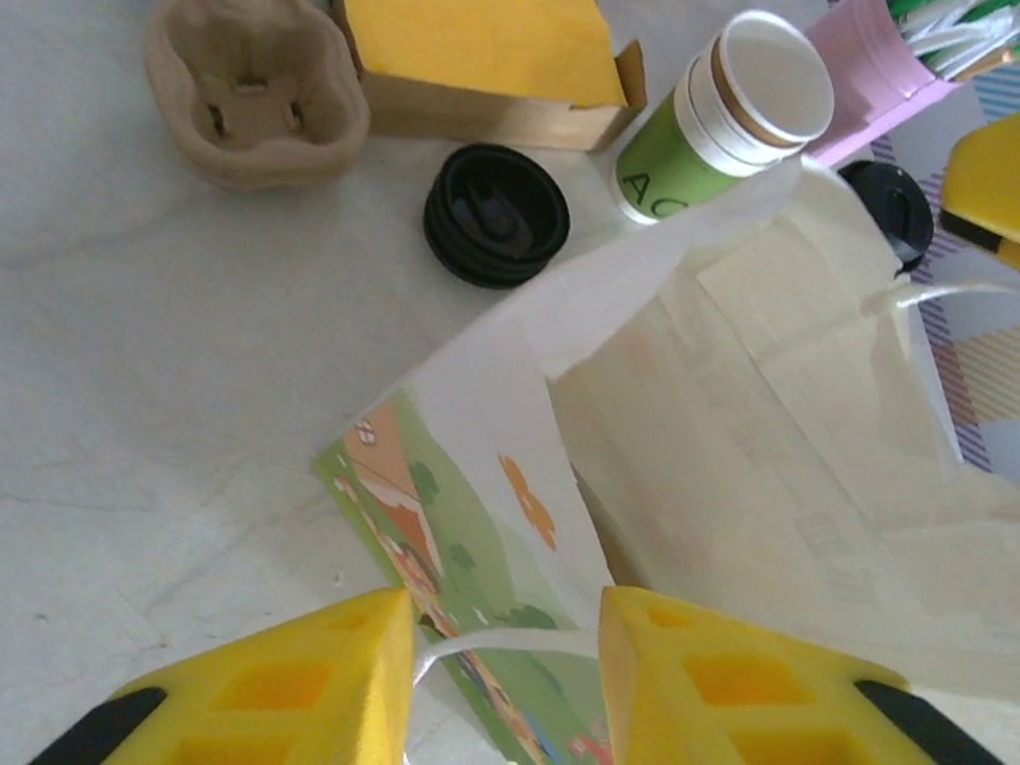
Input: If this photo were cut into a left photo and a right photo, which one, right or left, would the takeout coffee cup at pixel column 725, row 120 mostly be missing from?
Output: Left
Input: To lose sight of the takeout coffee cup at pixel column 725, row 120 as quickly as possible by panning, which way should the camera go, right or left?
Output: Left
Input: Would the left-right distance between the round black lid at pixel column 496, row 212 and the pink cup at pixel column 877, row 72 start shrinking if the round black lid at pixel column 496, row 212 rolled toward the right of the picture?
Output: Yes
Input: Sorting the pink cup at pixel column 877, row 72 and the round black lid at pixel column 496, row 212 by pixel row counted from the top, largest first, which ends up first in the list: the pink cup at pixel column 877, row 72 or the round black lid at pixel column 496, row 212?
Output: The round black lid
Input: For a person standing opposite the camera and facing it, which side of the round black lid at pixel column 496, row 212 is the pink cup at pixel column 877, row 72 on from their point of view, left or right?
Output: Left
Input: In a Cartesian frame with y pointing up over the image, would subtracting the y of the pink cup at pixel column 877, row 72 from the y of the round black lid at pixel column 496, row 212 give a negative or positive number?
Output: Negative
